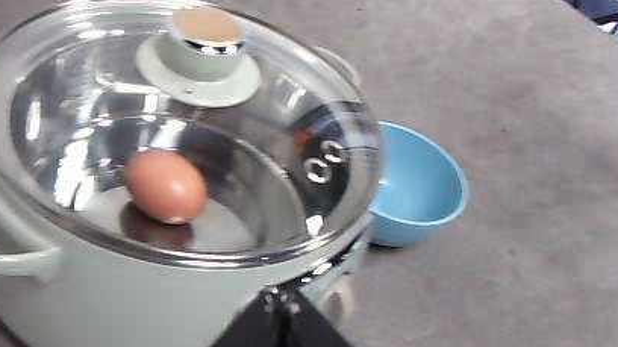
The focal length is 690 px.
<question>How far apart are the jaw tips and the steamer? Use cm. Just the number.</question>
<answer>21.4</answer>
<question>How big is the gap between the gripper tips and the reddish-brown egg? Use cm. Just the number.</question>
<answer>30.4</answer>
